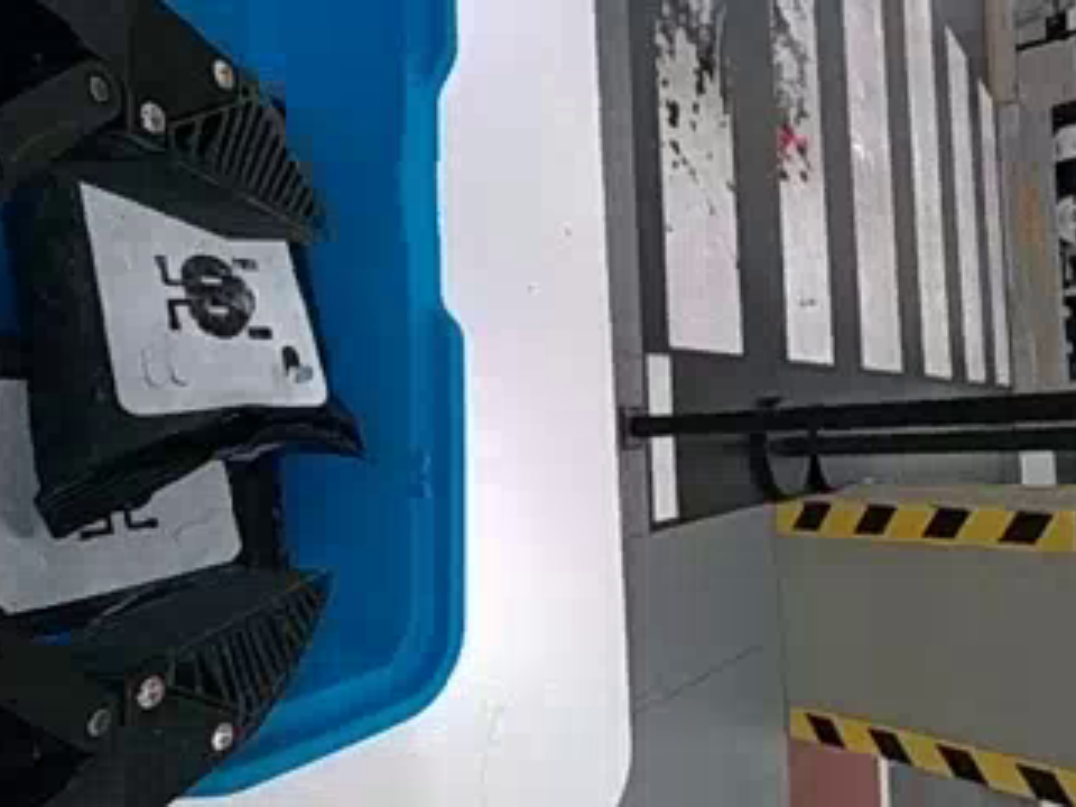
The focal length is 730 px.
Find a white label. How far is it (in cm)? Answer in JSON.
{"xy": [200, 294], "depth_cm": 19.5}
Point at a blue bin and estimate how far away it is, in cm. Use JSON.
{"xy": [351, 58], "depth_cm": 24.3}
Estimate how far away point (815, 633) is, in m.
2.17
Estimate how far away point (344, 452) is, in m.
0.22
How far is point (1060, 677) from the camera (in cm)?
178.4
